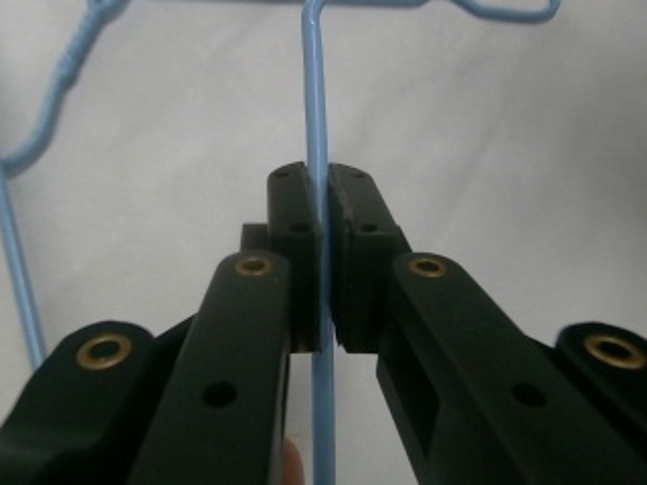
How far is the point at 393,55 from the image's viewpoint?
19.7 cm

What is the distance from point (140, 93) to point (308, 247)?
0.11 meters

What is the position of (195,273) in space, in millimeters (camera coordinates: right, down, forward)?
(-41, 10, 139)

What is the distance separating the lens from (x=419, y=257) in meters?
0.09

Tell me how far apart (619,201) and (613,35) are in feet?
0.34

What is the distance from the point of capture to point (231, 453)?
0.148 ft

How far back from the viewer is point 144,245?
0.14 metres

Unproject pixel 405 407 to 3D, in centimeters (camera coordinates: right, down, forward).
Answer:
(1.4, 2.9, 7.7)

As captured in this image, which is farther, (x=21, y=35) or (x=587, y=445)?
(x=21, y=35)

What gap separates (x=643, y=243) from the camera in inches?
7.95

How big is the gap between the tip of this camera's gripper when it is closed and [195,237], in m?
0.05

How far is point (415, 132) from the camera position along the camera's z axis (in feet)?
0.61

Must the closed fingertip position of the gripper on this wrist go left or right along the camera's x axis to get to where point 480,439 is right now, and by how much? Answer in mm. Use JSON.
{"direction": "right", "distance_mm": 22}

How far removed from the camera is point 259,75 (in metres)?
0.17

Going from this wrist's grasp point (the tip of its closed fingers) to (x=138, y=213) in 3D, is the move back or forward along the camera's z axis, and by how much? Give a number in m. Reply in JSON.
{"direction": "forward", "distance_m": 0.032}

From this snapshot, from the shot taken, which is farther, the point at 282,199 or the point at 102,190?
the point at 102,190

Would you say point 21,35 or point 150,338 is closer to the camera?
point 150,338

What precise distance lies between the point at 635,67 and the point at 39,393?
298 mm

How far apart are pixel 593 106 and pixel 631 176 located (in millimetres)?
39

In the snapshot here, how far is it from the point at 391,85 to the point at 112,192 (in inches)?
4.81

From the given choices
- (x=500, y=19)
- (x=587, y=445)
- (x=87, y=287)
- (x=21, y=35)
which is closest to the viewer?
(x=587, y=445)

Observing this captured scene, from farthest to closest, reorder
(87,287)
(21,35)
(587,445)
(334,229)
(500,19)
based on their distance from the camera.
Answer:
(500,19) → (21,35) → (87,287) → (334,229) → (587,445)

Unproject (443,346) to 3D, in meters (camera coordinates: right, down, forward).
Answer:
(0.017, 0.015, 0.063)

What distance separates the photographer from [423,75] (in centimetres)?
19.8

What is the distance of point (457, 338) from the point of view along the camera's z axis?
0.06 metres

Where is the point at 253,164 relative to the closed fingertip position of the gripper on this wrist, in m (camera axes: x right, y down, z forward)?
(-0.022, -0.024, 0.050)
